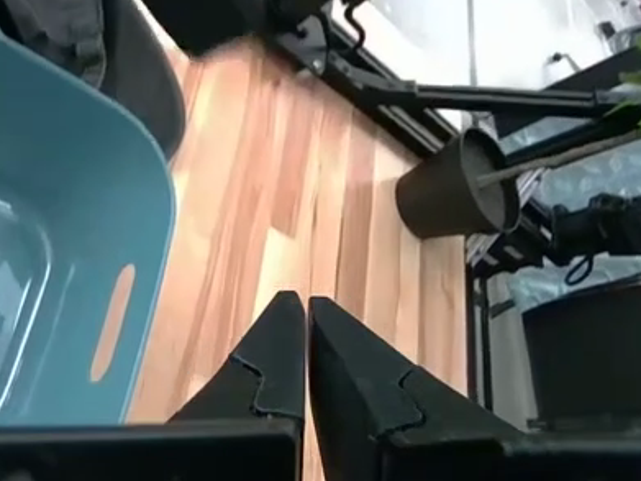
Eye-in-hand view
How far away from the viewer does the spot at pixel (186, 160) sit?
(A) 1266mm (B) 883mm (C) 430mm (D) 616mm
(C) 430mm
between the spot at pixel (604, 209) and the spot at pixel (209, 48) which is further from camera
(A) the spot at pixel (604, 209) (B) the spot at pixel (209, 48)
(A) the spot at pixel (604, 209)
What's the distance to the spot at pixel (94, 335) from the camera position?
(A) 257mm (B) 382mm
(A) 257mm
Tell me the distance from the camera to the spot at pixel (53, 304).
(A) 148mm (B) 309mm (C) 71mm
(B) 309mm
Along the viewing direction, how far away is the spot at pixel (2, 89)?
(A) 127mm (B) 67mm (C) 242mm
(C) 242mm
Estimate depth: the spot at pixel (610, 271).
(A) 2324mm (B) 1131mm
(A) 2324mm
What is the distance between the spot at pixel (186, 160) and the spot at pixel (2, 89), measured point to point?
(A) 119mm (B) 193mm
(B) 193mm
